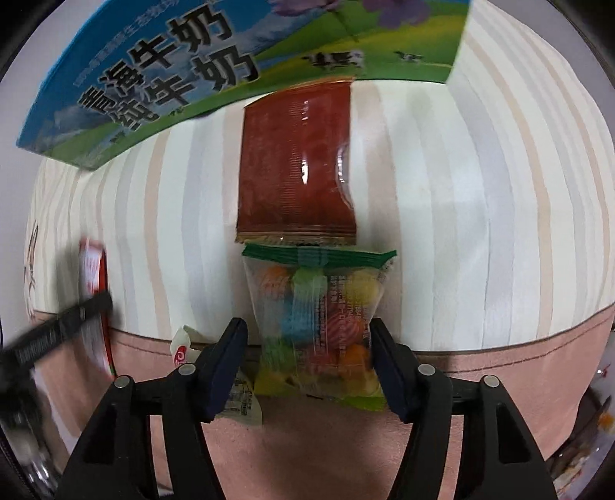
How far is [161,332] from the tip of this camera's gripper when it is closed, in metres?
0.10

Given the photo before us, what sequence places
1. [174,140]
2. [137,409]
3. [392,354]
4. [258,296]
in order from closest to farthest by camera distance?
[137,409] < [392,354] < [258,296] < [174,140]

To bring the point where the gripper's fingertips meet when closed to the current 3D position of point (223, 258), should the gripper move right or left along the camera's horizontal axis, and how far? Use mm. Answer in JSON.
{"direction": "left", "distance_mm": 44}

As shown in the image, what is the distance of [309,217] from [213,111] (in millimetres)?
102

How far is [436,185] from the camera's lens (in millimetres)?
100

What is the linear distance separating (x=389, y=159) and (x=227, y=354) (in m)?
0.12

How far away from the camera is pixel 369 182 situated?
0.11m

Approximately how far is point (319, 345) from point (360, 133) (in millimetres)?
104

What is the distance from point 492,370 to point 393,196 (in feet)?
0.38

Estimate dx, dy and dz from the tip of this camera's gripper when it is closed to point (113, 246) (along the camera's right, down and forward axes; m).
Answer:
(-0.145, -0.047, 0.007)

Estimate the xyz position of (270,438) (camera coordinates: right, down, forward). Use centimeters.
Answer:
(-2.1, 10.8, 11.4)

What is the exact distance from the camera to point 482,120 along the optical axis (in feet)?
0.28

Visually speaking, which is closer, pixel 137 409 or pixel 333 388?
pixel 137 409

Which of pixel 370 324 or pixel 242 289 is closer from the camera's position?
pixel 370 324

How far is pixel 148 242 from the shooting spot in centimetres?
12.8

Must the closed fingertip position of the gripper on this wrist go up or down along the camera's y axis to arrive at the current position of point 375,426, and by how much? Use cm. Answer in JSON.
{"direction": "down", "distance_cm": 5.7}

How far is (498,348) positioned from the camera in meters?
0.09

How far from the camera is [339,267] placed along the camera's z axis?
0.10 meters

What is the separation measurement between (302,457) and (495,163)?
20.2 centimetres

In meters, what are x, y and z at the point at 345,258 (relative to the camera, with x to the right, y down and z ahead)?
(0.016, -0.001, 0.095)

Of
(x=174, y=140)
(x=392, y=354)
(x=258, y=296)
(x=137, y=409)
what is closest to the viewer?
(x=137, y=409)

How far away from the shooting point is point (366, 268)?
9.4cm

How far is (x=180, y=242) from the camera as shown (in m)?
0.12

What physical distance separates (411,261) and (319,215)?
1.93 inches

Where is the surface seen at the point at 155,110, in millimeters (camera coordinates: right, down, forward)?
(-105, -106, 117)

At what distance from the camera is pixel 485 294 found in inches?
3.79

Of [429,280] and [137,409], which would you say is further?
[429,280]
